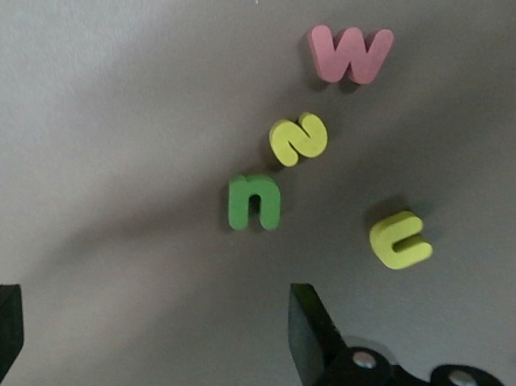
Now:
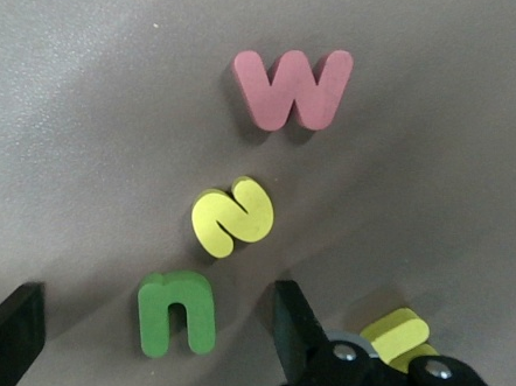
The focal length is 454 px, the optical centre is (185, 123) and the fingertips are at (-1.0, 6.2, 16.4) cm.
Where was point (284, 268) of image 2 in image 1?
[327, 178]
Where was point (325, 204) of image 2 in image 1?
[362, 136]
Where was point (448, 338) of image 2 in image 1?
[435, 234]
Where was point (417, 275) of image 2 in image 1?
[419, 189]
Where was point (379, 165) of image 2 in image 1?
[403, 112]
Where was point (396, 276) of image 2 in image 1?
[404, 189]
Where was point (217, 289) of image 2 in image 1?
[282, 188]
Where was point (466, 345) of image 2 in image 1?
[448, 241]
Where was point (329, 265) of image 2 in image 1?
[359, 177]
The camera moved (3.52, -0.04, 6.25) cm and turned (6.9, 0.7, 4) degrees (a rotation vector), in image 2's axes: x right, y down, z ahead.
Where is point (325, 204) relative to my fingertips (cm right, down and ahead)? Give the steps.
Same point in image 1: (362, 136)
Lens distortion: small
With the camera's turn undone = (362, 136) rotated by (-6.9, -0.7, -4) degrees = (360, 179)
Shift in x = 360 - 325 = 35 px
Pixels from centre = 360 - 185 = 175 px
Depth = (focal length * move right - pixels from centre * move ahead) / shift = (454 * 3.52 - 175 * 6.25) / 35 = (1598.08 - 1093.75) / 35 = 504.33 / 35 = 14.4 cm
Right of the camera = (x - centre x) * depth / focal length = (325 - 185) * 14.4 / 454 = 4.4 cm
Down from the camera = (y - centre y) * depth / focal length = (204 - 123) * 14.4 / 454 = 2.6 cm
From the fingertips = (right, down, depth) - fingertips = (4.4, 2.6, 14.4) - (-1.0, 6.2, 16.4) = (5.4, -3.6, -2.0) cm
Between the fingers? no
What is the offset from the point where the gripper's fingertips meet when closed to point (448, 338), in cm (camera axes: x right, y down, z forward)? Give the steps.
Same point in image 1: (435, 234)
Lens distortion: small
With the camera's turn undone = (435, 234) rotated by (-6.9, -0.7, -4) degrees = (446, 275)
Shift in y = 275 - 338 = -63 px
Pixels from centre = 275 - 123 = 152 px
Depth = (focal length * move down - pixels from centre * move ahead) / shift = (454 * (-0.04) - 152 * 6.25) / (-63) = (-18.16 - 950) / (-63) = -968.16 / (-63) = 15.4 cm
Right of the camera = (x - centre x) * depth / focal length = (448 - 185) * 15.4 / 454 = 8.9 cm
Down from the camera = (y - centre y) * depth / focal length = (338 - 123) * 15.4 / 454 = 7.3 cm
From the fingertips = (right, down, depth) - fingertips = (8.9, 7.3, 15.4) - (-1.0, 6.2, 16.4) = (9.9, 1.1, -1.0) cm
Between the fingers? no
